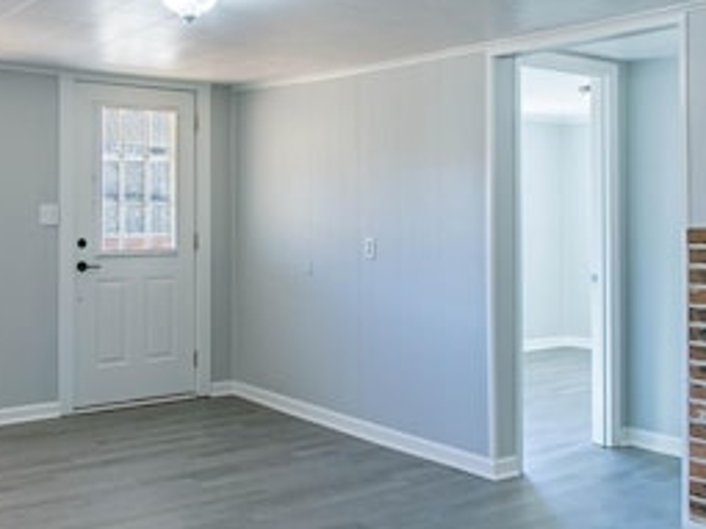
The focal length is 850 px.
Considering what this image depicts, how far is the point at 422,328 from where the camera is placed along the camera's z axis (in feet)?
16.5

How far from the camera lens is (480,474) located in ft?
15.4

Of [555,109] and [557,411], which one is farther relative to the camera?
[555,109]

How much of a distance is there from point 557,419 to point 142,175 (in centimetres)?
322

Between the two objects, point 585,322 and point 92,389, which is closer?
point 92,389

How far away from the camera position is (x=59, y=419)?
5295 mm

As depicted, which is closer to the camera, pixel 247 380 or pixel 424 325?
pixel 424 325

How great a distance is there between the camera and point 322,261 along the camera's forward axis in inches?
221

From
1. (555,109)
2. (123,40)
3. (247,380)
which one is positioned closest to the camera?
(123,40)

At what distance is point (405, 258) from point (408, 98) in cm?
93

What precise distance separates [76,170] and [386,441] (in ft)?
8.50

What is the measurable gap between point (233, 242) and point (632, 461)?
9.49 ft

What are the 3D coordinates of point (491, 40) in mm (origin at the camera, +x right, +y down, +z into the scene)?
(677, -1156, 4531)

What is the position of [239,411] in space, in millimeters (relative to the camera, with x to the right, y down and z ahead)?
(-791, 988, 5815)

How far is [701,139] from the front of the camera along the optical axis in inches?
155

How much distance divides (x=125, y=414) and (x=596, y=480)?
9.22 ft

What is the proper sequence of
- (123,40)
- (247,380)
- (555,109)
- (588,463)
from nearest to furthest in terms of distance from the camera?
(123,40), (588,463), (247,380), (555,109)

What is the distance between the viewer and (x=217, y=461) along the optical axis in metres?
4.67

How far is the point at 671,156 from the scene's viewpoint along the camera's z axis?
5.38 meters

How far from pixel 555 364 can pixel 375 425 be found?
3129 millimetres

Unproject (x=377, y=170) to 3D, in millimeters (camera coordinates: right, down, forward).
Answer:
(122, -571, 5218)

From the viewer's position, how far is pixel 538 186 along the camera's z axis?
893 centimetres

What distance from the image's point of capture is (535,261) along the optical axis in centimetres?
893
